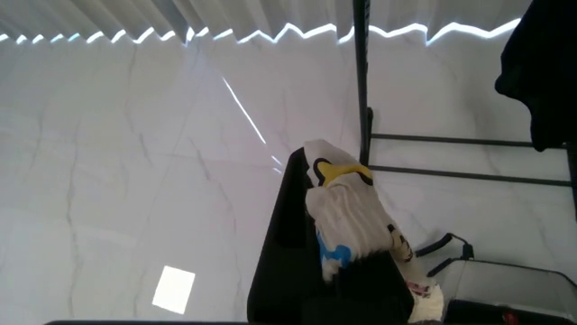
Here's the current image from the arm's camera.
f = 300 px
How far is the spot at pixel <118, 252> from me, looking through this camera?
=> 130.4 cm.
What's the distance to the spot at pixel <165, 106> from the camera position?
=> 152.0 cm.
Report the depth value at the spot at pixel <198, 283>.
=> 116.4 cm.
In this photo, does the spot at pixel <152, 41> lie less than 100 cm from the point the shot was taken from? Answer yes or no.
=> No.
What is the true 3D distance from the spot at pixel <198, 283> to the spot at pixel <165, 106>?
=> 90.4 cm.
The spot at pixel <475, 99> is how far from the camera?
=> 117.1 cm.
